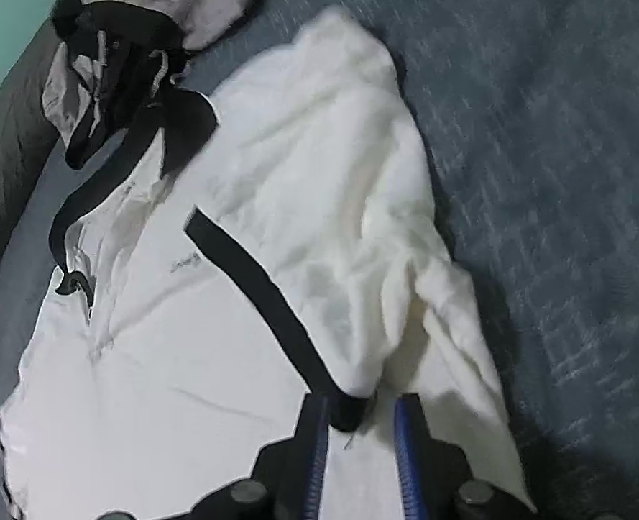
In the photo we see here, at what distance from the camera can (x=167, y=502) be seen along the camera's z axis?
0.637 feet

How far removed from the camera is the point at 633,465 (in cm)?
8.6

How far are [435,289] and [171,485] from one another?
16.6 cm

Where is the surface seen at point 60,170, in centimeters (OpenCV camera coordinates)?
(-45.0, -16.1, 66.2)

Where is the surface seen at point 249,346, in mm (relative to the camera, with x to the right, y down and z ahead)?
(-31, 37, 189)

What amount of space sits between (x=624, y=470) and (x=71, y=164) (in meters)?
0.685

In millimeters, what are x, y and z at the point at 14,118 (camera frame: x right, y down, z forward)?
(-623, -297, 710)

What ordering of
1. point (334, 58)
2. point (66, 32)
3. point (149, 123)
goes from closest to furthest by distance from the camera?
point (334, 58) → point (149, 123) → point (66, 32)

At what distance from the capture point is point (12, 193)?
2.584 ft

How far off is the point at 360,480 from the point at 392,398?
0.030 metres

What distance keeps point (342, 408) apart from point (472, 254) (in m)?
0.068

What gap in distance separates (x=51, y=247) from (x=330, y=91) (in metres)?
0.368

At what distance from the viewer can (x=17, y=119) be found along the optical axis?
70.8 centimetres

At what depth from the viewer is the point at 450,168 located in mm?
160

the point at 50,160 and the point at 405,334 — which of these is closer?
the point at 405,334

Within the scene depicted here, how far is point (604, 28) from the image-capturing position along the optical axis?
131 mm

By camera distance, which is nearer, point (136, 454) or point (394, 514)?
point (394, 514)

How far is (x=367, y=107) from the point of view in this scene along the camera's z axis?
18.2cm

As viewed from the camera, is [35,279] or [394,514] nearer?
[394,514]

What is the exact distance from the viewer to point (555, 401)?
10.8 cm

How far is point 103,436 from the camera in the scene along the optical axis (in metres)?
0.255

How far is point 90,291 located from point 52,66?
0.520 metres

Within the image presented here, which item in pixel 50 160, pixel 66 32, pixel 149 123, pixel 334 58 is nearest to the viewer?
pixel 334 58
